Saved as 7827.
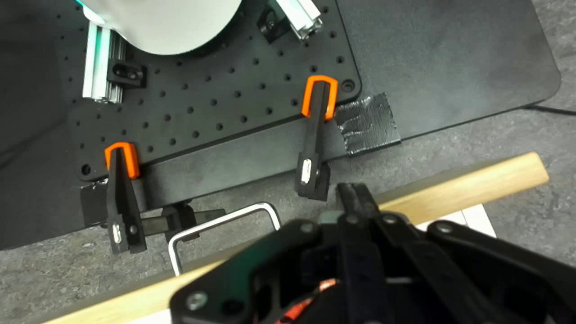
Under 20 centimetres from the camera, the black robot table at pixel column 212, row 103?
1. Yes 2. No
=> 2.
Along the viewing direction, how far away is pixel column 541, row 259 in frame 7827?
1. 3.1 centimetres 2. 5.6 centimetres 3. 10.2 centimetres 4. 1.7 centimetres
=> 3.
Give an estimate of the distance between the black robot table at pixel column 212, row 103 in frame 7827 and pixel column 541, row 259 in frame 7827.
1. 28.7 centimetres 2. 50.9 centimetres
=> 1.
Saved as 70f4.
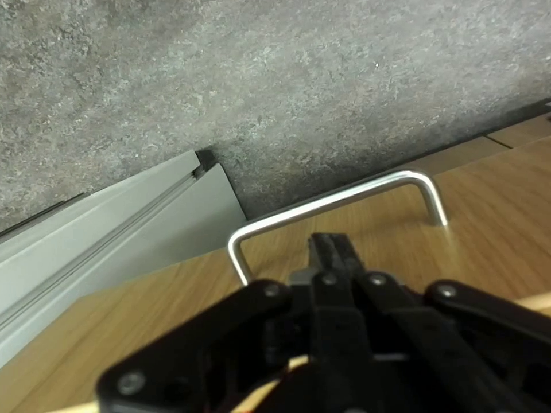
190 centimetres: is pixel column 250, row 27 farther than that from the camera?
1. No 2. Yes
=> 1.
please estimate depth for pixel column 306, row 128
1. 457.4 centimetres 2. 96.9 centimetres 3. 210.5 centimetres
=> 2.
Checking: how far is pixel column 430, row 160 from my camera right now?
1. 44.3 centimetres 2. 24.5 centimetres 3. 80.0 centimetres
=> 3.
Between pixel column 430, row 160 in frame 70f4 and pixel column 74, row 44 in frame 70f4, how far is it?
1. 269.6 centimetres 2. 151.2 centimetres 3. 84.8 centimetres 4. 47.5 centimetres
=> 3.
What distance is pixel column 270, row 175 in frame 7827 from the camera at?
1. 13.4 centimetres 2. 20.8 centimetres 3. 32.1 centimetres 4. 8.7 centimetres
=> 3.
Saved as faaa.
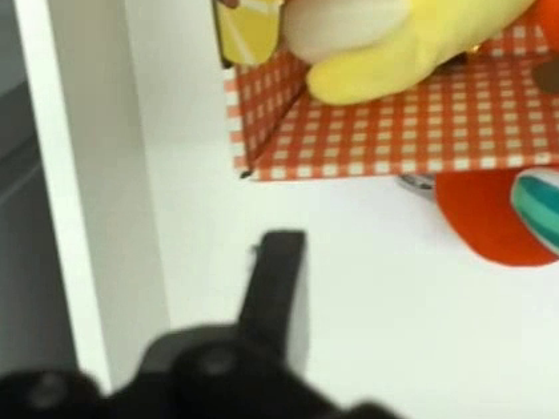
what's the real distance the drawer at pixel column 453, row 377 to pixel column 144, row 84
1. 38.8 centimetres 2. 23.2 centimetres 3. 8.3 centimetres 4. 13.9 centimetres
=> 2.
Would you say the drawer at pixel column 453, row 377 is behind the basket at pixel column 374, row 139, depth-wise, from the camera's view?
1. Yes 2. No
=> 1.
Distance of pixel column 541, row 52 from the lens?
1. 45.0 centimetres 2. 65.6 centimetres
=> 1.
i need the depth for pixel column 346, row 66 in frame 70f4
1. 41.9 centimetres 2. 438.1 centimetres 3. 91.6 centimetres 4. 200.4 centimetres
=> 3.
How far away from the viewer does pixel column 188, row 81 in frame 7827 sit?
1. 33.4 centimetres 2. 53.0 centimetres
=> 1.
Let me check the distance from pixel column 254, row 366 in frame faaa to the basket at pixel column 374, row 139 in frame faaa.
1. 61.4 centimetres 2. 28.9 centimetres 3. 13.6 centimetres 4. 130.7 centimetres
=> 2.
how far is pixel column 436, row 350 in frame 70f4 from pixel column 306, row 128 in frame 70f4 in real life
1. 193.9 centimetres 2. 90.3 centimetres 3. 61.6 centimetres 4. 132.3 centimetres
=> 2.
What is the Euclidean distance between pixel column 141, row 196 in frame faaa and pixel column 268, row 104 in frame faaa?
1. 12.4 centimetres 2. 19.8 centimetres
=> 1.
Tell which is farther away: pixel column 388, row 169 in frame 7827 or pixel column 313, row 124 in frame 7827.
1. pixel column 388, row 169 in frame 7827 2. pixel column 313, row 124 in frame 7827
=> 1.
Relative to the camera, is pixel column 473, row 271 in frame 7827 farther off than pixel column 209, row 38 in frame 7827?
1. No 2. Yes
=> 1.
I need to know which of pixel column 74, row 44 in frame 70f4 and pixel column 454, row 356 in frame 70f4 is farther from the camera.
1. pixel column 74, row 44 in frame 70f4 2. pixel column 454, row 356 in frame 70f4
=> 1.
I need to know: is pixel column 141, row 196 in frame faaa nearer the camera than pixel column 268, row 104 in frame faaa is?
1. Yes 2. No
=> 2.
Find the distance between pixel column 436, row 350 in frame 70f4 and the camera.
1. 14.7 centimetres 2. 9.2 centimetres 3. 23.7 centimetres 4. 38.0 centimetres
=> 2.
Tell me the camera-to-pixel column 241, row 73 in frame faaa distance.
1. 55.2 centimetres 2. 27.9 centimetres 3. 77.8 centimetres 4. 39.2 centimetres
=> 4.
